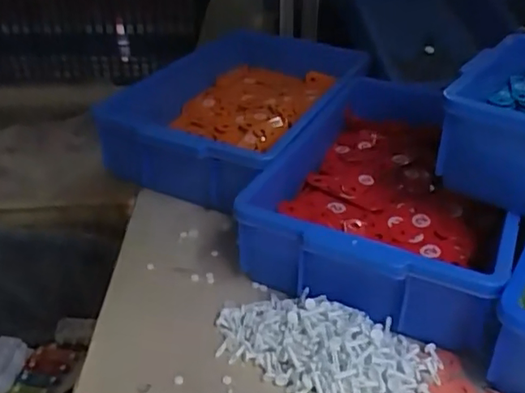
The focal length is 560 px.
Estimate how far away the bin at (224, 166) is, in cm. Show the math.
Edge pixels: (103, 161), (368, 59)
Actual size ≈ 37.1 cm
Apparent size = √((368 − 103)² + (161 − 59)²) = 284 px
Depth = focal length × actual size / apparent size = 560 × 37.1 / 284 = 73.2 cm
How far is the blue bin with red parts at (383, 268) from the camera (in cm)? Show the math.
Edge pixels: (236, 197), (503, 290)
Actual size ≈ 30.8 cm
Apparent size = √((503 − 236)² + (290 − 197)²) = 283 px
Depth = focal length × actual size / apparent size = 560 × 30.8 / 283 = 60.9 cm
